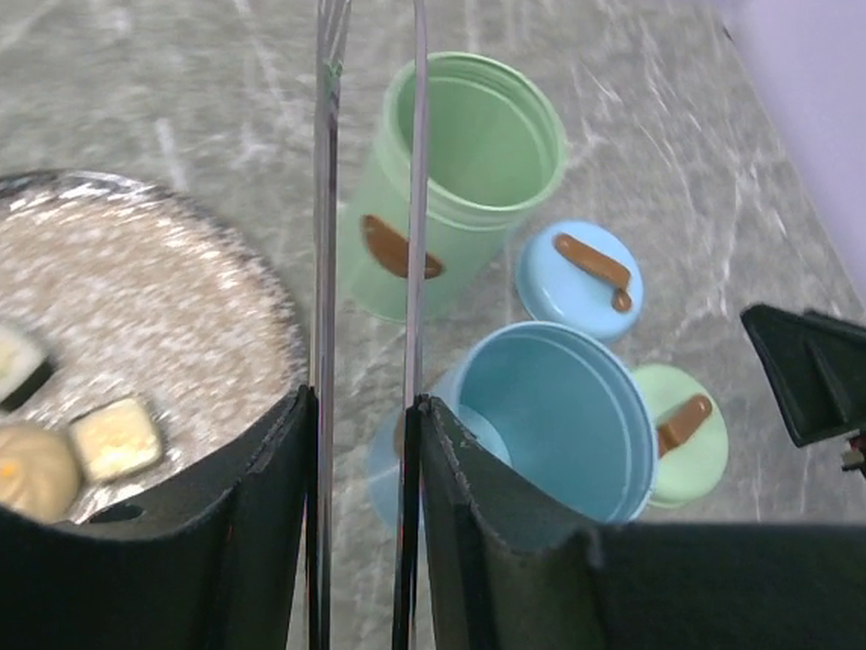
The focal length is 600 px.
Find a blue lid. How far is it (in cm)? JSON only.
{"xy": [559, 293], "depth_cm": 46.3}
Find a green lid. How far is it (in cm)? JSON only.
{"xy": [692, 467], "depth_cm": 43.8}
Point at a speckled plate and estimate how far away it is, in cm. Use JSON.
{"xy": [152, 300], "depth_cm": 38.7}
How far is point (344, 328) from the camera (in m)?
0.427
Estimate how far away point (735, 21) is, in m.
0.732
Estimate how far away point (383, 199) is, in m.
0.330
